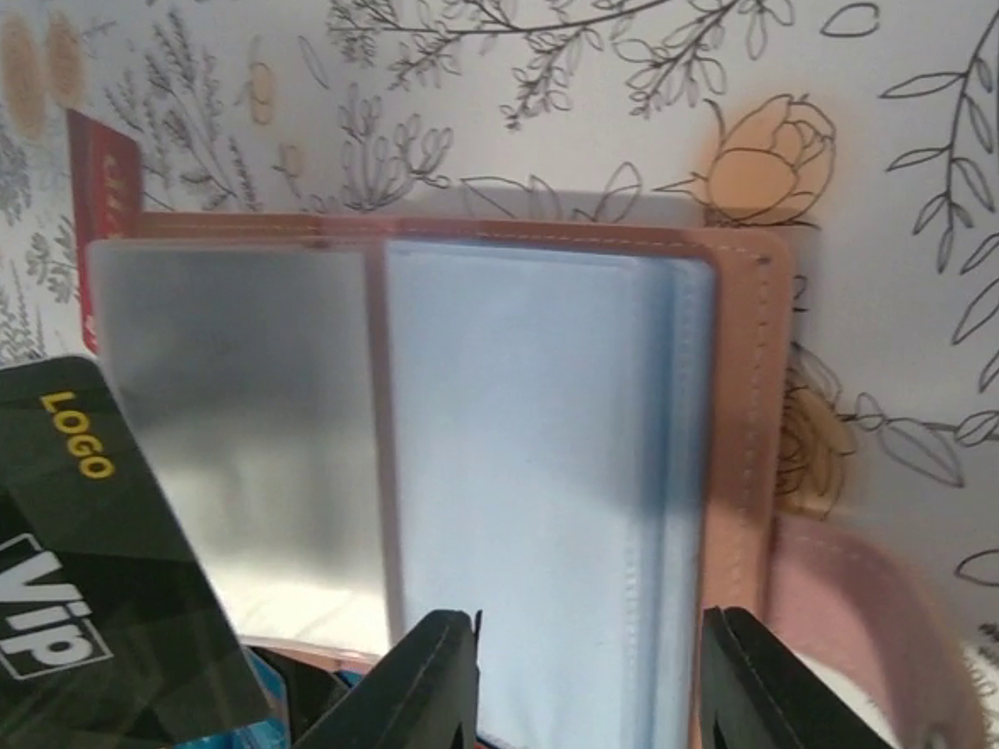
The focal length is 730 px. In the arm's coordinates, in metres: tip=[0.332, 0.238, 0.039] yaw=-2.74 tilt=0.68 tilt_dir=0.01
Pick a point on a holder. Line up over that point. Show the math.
Holder: pixel (573, 452)
Spot straight below the gripper: (686, 584)
Offset right in the image ≈ -0.019 m
Offset up in the image ≈ 0.019 m
Image right, in the arm's axes = (cos(yaw), sin(yaw)) = (cos(-2.74), sin(-2.74)) = (-0.920, -0.391)
Image up, in the arm's axes = (-sin(yaw), cos(yaw)) = (0.391, -0.920)
Move = offset right × image right + offset up × image up = -0.019 × (-0.920, -0.391) + 0.019 × (0.391, -0.920) = (0.025, -0.010) m
New position = tip + move = (0.332, 0.238) + (0.025, -0.010) = (0.357, 0.228) m
Distance to move = √(0.025² + (-0.010)²) = 0.027 m
Lined up before the move (within 0.02 m)? 0.027 ≥ 0.02, so no
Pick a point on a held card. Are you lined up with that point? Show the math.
Held card: pixel (14, 588)
Spot straight below the gripper: (686, 584)
Offset right in the image ≈ -0.082 m
Offset up in the image ≈ 0.000 m
Image right, in the arm's axes = (cos(yaw), sin(yaw)) = (cos(-2.74), sin(-2.74)) = (-0.920, -0.391)
Image up, in the arm's axes = (-sin(yaw), cos(yaw)) = (0.391, -0.920)
Move = offset right × image right + offset up × image up = -0.082 × (-0.920, -0.391) + 0.000 × (0.391, -0.920) = (0.075, 0.032) m
New position = tip + move = (0.332, 0.238) + (0.075, 0.032) = (0.407, 0.270) m
Distance to move = √(0.075² + 0.032²) = 0.082 m
Lined up (within 0.02 m)? 0.082 ≥ 0.02, so no
